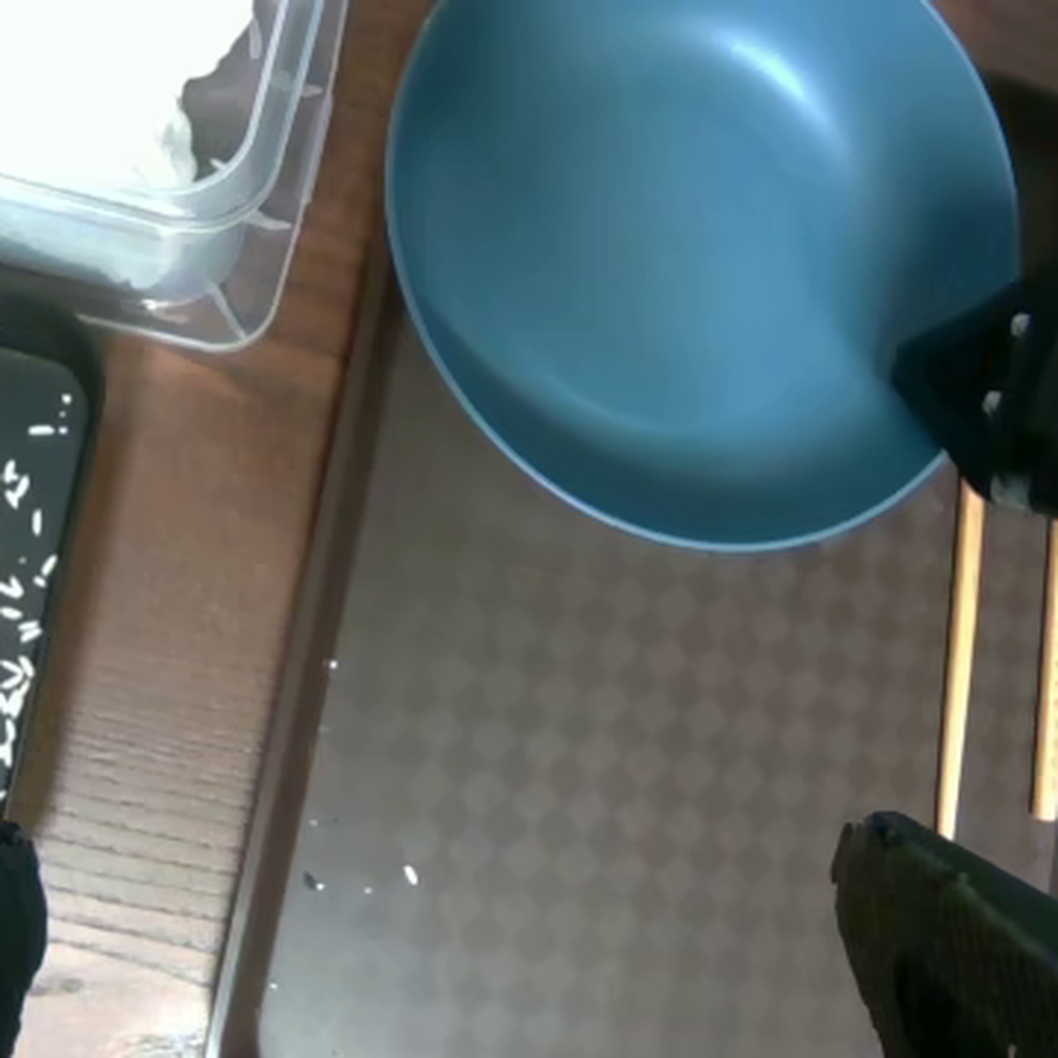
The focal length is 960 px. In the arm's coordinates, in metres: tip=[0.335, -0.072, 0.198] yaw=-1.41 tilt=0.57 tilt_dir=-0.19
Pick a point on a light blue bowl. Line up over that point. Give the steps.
Light blue bowl: at (703, 177)
Spot straight below the gripper: (283, 689)
Offset right in the picture ≈ 0.139 m
Offset up in the picture ≈ 0.176 m
Picture right, in the arm's axes = (cos(yaw), sin(yaw)) = (cos(-1.41), sin(-1.41)) = (0.160, -0.987)
Picture up, in the arm's axes = (-sin(yaw), cos(yaw)) = (0.987, 0.160)
Move = offset right · picture right + offset up · picture up = 0.139 · (0.160, -0.987) + 0.176 · (0.987, 0.160) = (0.196, -0.109) m
Goal = tip + move = (0.335, -0.072) + (0.196, -0.109) = (0.531, -0.181) m
Distance to move = √(0.196² + (-0.109)²) = 0.224 m
Lined up already (within 0.02 m)? 0.224 ≥ 0.02, so no
